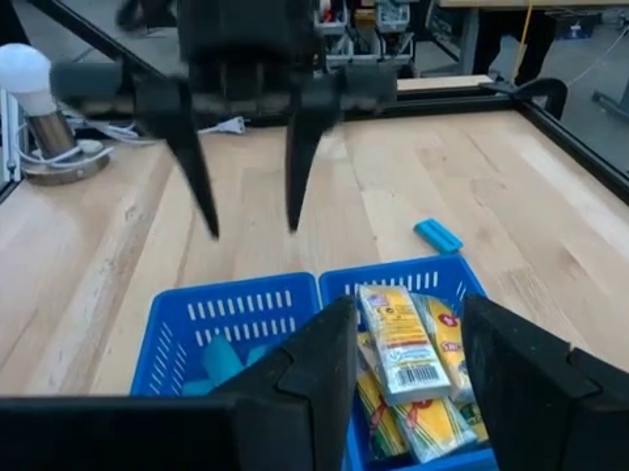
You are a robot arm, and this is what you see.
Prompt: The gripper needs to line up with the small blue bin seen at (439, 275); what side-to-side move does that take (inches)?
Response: Right: 1.8 in

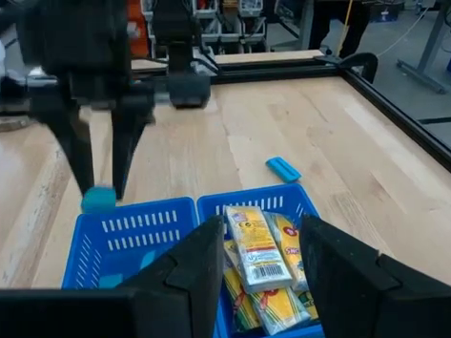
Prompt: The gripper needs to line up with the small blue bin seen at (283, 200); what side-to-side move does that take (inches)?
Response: Right: 1.9 in

